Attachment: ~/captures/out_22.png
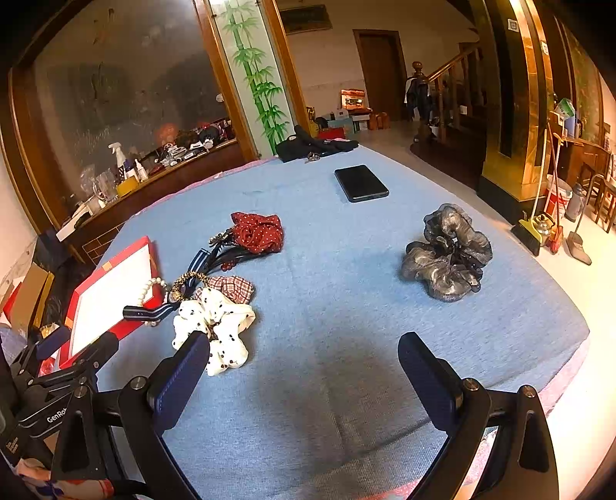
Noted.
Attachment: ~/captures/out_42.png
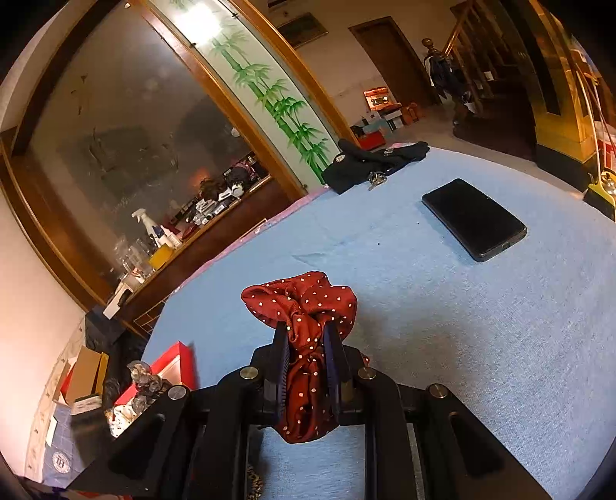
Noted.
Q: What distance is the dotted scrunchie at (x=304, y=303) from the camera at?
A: 4.7 inches
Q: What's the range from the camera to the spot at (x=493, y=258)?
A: 7.1 inches
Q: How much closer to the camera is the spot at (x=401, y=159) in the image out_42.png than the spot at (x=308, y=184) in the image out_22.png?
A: 3.5 inches
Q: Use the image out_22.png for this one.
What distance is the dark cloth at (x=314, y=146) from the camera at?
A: 25.6 inches
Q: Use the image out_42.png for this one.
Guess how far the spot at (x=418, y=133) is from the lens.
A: 104.4 inches
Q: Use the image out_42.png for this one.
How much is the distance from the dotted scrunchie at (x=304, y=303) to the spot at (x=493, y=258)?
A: 7.9 inches
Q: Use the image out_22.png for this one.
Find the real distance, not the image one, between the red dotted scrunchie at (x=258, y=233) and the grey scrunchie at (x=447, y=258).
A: 9.4 inches
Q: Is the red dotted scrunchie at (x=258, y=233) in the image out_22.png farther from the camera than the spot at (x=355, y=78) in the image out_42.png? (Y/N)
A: N
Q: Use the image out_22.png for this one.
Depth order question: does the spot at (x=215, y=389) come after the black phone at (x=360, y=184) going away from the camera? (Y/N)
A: N
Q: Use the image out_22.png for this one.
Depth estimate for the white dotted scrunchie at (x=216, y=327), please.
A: 8.4 inches
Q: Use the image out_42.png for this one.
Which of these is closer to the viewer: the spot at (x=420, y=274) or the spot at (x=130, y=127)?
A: the spot at (x=420, y=274)
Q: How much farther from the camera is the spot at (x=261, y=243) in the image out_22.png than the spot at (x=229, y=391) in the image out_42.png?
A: 10.0 inches
